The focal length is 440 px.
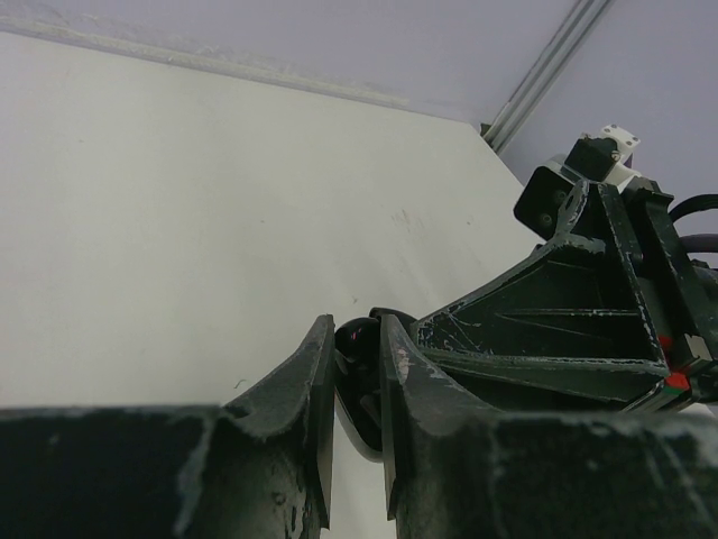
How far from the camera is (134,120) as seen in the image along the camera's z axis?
0.401 metres

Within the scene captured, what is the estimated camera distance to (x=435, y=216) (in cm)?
51.1

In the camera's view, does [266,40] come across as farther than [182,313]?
Yes

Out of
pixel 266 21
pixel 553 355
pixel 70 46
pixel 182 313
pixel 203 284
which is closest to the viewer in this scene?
pixel 553 355

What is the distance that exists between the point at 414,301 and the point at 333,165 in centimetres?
18.9

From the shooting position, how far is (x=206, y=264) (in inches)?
13.05

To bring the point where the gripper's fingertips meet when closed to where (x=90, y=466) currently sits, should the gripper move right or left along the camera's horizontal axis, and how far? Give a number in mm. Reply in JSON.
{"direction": "left", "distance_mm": 18}

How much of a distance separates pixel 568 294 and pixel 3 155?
0.386 metres

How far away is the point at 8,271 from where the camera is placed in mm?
265

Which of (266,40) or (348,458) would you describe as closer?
(348,458)

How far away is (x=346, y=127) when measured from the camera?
56.0 centimetres

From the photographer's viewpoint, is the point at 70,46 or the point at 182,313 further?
the point at 70,46

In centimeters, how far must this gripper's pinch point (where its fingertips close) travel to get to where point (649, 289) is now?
10.8

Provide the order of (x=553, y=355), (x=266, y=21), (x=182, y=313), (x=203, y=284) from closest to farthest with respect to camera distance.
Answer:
(x=553, y=355), (x=182, y=313), (x=203, y=284), (x=266, y=21)

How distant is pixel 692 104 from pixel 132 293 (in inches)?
25.92

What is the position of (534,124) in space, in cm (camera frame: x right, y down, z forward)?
(28.4, -24.3, 73.2)

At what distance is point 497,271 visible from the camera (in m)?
0.490

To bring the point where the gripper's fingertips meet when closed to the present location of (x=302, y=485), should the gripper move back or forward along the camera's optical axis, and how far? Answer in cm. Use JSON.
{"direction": "back", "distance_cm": 9.5}

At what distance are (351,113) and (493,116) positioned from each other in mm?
303

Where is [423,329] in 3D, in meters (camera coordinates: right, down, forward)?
(0.019, 0.021, 0.148)

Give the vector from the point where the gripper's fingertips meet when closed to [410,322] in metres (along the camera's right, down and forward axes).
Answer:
(0.018, 0.000, 0.009)

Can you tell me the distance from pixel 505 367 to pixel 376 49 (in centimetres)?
54.7

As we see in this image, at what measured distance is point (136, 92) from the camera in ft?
1.412

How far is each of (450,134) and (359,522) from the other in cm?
57.9

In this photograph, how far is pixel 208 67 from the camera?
0.508 meters

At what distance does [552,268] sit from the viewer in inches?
6.85

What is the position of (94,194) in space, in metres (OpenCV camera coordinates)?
(-0.206, -0.056, 0.329)
